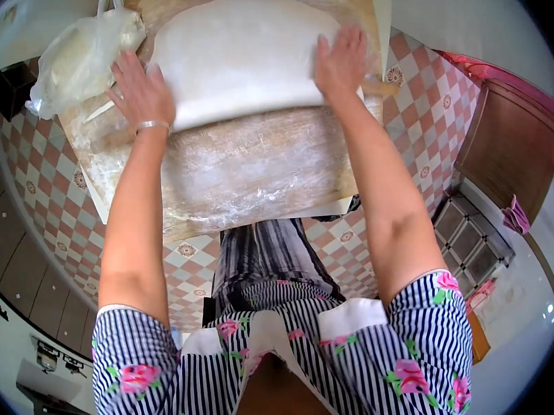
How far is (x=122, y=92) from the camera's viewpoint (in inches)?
9.42

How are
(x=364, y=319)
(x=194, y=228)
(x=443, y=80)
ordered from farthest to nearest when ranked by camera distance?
(x=443, y=80)
(x=194, y=228)
(x=364, y=319)

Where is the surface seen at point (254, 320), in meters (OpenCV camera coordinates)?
(-0.028, 0.154, 0.258)

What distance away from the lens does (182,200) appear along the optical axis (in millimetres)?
468

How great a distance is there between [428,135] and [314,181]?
132.2cm

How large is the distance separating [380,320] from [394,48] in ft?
4.171

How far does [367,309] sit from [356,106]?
29.0 cm

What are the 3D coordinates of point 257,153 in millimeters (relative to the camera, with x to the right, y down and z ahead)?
(-41, -114, 440)

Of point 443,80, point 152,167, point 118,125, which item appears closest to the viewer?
point 152,167

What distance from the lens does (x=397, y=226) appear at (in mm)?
243

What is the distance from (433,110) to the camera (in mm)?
1082

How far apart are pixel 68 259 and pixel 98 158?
162.0cm

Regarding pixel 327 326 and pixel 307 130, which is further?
pixel 307 130

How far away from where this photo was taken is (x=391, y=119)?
107.1 cm

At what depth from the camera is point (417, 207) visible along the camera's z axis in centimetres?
23.6

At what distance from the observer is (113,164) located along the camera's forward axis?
0.371 m

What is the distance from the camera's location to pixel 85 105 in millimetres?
263

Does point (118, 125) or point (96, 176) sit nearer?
point (118, 125)

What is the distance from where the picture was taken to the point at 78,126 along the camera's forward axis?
0.932 ft

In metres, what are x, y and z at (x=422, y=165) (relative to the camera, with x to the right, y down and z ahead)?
(1.171, -0.312, 1.385)

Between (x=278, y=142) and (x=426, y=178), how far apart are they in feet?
5.524

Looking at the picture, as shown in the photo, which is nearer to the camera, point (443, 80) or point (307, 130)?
point (307, 130)

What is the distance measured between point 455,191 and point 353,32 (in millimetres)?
2324
